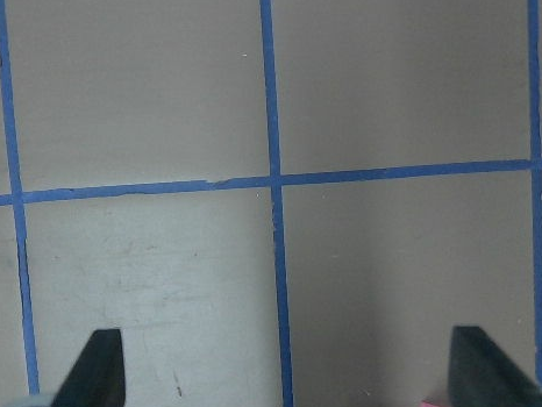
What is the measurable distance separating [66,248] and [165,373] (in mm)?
150

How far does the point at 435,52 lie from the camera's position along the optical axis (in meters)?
0.501

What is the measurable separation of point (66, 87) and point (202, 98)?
0.124 m

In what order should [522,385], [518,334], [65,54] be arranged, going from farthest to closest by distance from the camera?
[518,334], [65,54], [522,385]

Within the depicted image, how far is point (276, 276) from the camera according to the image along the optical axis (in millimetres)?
506

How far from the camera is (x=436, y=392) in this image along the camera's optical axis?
1.700 feet

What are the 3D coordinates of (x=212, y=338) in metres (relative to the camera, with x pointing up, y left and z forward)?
(-0.127, 0.055, 0.507)

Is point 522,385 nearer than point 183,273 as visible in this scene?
Yes

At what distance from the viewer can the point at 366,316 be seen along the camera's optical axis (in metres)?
0.512

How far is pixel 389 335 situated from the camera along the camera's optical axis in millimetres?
513

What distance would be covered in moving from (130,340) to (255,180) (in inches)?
7.45

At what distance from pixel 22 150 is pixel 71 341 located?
183mm

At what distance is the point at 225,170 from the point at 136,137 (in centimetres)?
8.6

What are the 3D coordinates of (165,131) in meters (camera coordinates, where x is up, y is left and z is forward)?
(0.065, 0.096, 0.494)

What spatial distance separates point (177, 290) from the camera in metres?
0.503

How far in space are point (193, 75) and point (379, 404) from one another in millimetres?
352

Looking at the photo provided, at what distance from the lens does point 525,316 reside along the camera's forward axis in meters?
0.518

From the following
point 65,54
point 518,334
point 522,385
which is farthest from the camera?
point 518,334

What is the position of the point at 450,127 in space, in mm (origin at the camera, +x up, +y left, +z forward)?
(70, -164, 505)

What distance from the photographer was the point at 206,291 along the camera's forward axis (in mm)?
504

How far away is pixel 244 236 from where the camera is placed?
50.3 cm

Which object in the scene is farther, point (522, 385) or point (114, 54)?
point (114, 54)
